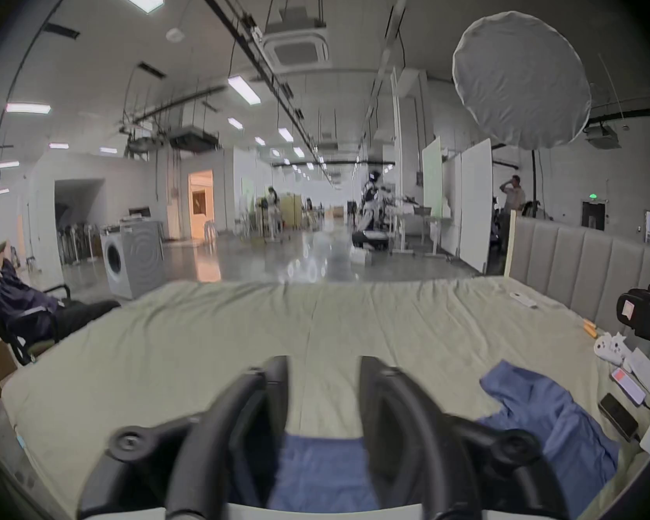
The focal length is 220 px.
The distance between the camera and the spot at (308,214) comes out to 7.21 m.
The spot at (470,321) appears at a camera distance of 0.63 m.
The spot at (320,136) sits 7.44 m from the camera.
In this photo, of the spot at (448,256) and the spot at (332,145), the one closer to the camera is the spot at (448,256).
The estimated depth of the spot at (209,121) from the camera is 5.79 m.
The spot at (472,202) appears at a camera distance of 2.67 m.
The spot at (308,214) and the spot at (448,256) sit about 4.86 m from each other.
